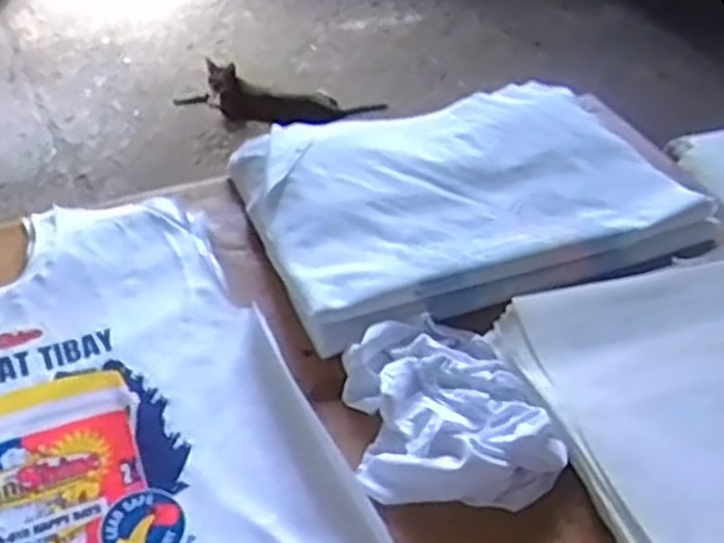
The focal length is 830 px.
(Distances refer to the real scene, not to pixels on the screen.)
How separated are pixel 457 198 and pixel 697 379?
35.3cm

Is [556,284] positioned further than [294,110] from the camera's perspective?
No

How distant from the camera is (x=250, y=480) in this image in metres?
0.770

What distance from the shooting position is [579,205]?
1.039 meters

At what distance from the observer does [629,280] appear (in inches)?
38.17

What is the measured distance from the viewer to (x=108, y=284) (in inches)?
37.15

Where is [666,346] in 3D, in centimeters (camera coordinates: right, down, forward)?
(33.4, 8.3, 90.3)

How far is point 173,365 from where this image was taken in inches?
34.13

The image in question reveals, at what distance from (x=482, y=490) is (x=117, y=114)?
2.292 meters

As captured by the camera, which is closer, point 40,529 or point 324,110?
point 40,529

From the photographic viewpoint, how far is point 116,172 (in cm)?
244.4

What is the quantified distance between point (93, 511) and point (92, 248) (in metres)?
0.349

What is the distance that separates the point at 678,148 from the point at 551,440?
68.6 centimetres

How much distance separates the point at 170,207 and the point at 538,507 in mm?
568

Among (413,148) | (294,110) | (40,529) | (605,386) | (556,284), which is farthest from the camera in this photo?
(294,110)

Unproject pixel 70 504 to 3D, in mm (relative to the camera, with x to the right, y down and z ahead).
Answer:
(-264, 212, 747)

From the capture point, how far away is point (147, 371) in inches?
33.81

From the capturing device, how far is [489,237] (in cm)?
99.4

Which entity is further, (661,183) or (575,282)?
(661,183)

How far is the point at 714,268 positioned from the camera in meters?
0.997

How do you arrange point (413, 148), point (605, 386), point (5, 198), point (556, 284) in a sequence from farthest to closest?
point (5, 198), point (413, 148), point (556, 284), point (605, 386)

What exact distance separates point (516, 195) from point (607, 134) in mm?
216

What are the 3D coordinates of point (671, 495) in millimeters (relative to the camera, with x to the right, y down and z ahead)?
(289, 210, 766)
